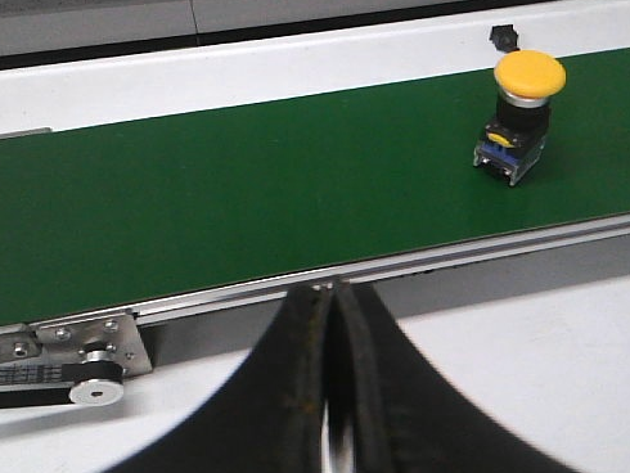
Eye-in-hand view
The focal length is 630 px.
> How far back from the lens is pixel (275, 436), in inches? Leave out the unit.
2.7
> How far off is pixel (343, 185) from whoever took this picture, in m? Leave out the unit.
0.390
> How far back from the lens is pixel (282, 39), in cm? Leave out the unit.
60.3
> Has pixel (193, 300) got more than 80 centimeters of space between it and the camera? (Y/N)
N
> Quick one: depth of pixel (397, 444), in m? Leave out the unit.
0.067
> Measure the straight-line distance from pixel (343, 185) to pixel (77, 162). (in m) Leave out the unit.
0.173
